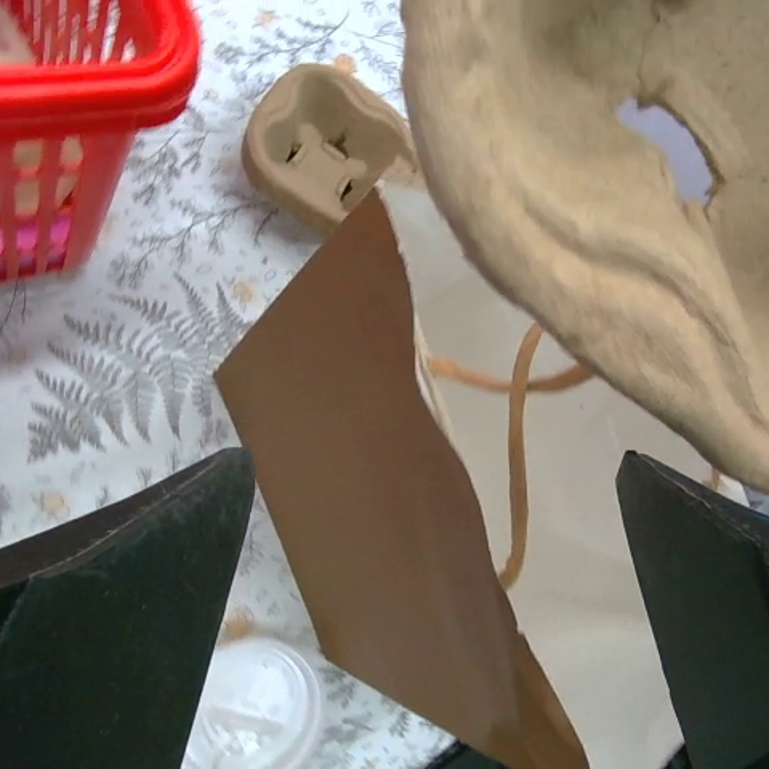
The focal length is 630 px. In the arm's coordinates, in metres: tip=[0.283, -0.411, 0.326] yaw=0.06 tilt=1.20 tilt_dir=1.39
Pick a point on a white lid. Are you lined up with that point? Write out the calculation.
White lid: at (260, 705)
Spot straight below the gripper: (204, 520)
Error right in the picture: about 0.043 m
Error up in the picture: about -0.114 m
Picture right, in the arm's axes = (cos(yaw), sin(yaw)) = (cos(0.06), sin(0.06)) = (0.998, 0.060)
Picture up, in the arm's axes = (-sin(yaw), cos(yaw)) = (-0.060, 0.998)
Move = error right * picture right + error up * picture up = 0.043 * (0.998, 0.060) + (-0.114) * (-0.060, 0.998) = (0.050, -0.111) m
New position = tip + move = (0.283, -0.411) + (0.050, -0.111) = (0.333, -0.522) m
Length of the move = sqrt(0.050^2 + (-0.111)^2) = 0.122 m
Lined up (within 0.02 m)? 0.122 >= 0.02, so no
